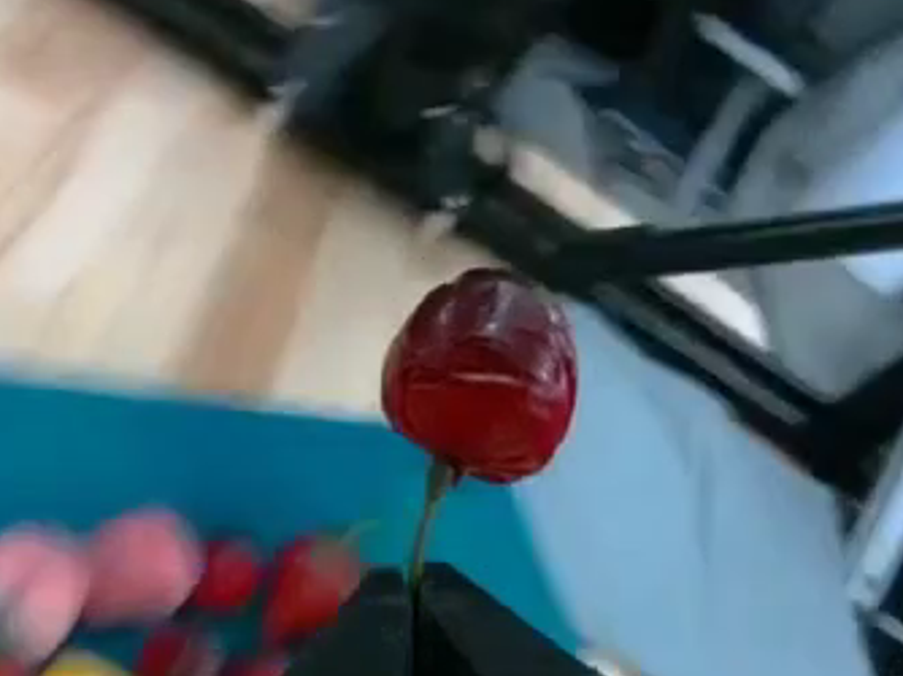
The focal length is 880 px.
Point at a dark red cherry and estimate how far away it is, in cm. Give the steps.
Location: (482, 374)
Endpoints: (437, 457), (542, 290)
Size in the image = √((542 − 437)² + (457 − 290)²) = 197 px
Real size ≈ 2.5 cm
Depth = focal length × real size ÷ size in the image = 880 × 2.5 ÷ 197 = 11.2 cm
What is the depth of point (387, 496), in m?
0.28
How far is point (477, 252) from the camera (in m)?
0.50
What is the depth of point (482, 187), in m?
0.50
